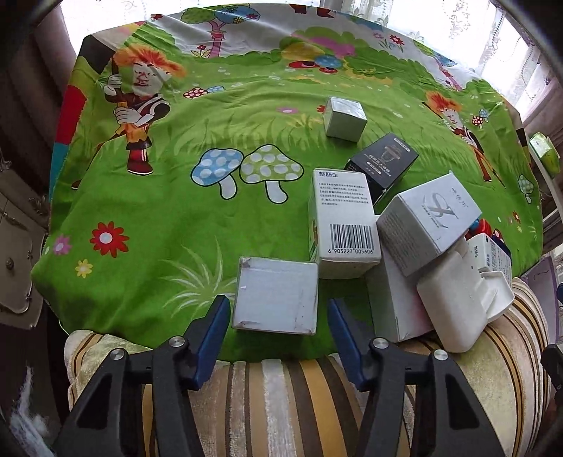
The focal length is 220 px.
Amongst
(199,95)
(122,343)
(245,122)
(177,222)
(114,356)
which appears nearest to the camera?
(114,356)

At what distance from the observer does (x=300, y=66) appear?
305 mm

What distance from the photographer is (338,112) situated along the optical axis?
19.0 cm

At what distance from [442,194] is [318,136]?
15.2cm

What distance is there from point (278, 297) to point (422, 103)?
1.558 ft

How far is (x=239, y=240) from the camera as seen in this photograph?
161 mm

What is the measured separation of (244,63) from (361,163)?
31.7 centimetres

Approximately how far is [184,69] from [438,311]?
43.6 cm

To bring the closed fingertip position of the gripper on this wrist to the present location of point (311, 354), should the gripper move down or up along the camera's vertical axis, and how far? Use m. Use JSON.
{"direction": "down", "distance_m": 0.041}

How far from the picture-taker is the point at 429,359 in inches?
2.38

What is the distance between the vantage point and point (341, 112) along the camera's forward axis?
0.190m

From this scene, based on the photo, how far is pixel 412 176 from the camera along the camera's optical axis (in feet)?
0.681

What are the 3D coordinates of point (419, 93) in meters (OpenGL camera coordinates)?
(0.311, 0.329, -0.312)

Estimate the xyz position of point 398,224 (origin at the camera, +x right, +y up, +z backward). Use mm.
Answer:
(70, 11, -111)

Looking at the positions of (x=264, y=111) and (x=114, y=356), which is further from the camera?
(x=264, y=111)

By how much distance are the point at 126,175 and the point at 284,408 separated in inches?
8.44

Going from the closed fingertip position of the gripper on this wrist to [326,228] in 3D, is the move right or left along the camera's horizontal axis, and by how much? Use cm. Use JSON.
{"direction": "right", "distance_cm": 2.9}

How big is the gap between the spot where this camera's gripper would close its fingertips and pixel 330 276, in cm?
4.3

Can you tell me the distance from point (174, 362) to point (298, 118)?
0.868 feet

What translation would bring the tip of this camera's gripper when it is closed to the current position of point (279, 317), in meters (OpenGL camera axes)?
(0.001, -0.004, 0.023)

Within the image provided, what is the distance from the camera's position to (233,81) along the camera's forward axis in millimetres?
271

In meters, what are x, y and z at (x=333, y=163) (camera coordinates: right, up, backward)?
(0.056, 0.080, -0.203)

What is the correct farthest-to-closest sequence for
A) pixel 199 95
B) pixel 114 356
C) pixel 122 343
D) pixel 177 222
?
pixel 199 95, pixel 177 222, pixel 122 343, pixel 114 356

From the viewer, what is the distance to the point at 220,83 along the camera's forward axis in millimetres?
266

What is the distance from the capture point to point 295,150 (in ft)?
0.672
